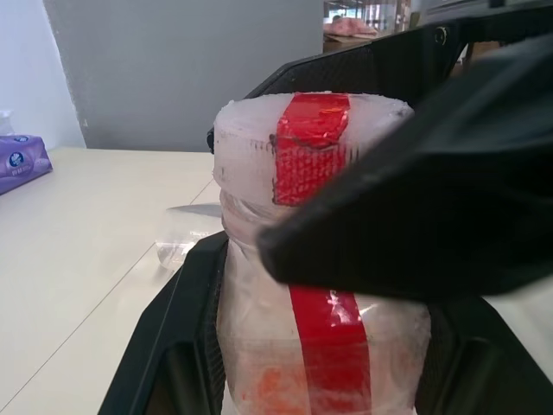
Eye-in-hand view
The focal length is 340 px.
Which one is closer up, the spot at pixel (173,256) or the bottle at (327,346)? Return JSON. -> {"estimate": "bottle at (327,346)"}
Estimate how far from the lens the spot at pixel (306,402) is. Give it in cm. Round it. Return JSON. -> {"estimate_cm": 7}
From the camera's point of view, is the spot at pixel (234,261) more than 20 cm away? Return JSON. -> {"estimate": false}
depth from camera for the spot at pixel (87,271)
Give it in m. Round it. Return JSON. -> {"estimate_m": 0.34}
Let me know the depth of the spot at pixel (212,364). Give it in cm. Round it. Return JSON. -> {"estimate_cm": 6}
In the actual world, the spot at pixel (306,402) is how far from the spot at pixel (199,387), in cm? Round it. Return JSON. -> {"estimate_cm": 2}
